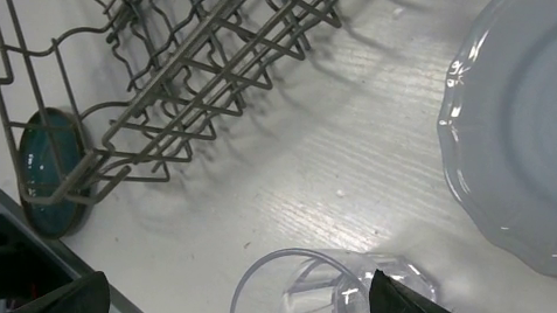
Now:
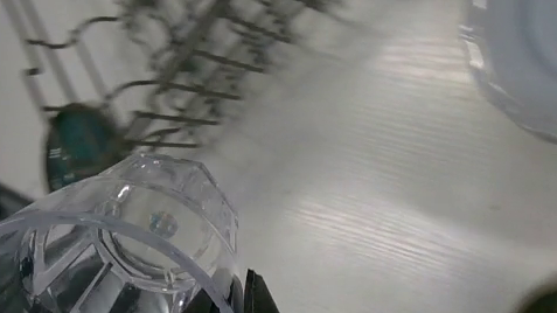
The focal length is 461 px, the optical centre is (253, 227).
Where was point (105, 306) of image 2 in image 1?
out of view
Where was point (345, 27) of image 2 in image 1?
[327, 80]
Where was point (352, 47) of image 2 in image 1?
[332, 103]
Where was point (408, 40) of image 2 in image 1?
[392, 107]
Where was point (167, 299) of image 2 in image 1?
out of view
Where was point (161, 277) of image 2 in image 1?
out of view
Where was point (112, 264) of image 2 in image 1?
out of view
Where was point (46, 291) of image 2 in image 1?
out of view
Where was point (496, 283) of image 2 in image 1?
out of view
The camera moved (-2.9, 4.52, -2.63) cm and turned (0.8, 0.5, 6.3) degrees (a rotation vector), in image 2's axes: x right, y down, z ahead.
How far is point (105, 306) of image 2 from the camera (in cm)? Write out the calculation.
Match in image 1: out of view, so can't triangulate
Estimated depth ≈ 17.7 cm
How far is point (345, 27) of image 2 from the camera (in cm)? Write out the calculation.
Match in image 1: (327, 80)
Lens distortion: small
With the camera's turn undone = (327, 80) rotated by (-0.8, -0.5, -6.3) degrees = (306, 80)
Disparity in y = 80 − 27 = 53 px
Pixels from centre = 80 − 227 = -147 px
Depth = (focal length × move down − pixels from centre × move ahead) ÷ disparity = (461 × 4.52 − (-147) × (-2.63)) ÷ 53 = (2083.72 − 386.61) ÷ 53 = 1697.11 ÷ 53 = 32.0 cm
